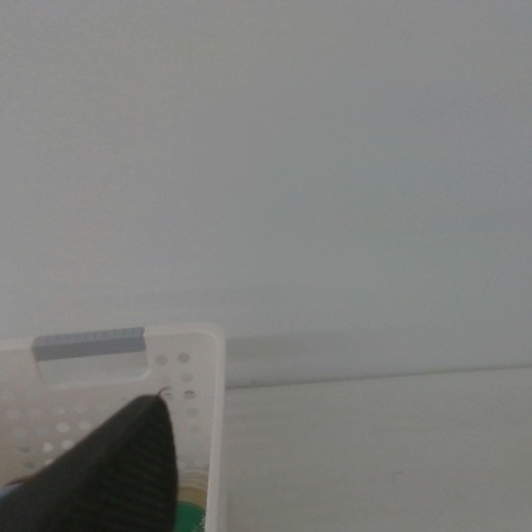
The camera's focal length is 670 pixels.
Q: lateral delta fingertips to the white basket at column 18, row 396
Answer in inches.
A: 9.2 inches to the left
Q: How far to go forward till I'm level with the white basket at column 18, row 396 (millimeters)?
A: 294 millimeters
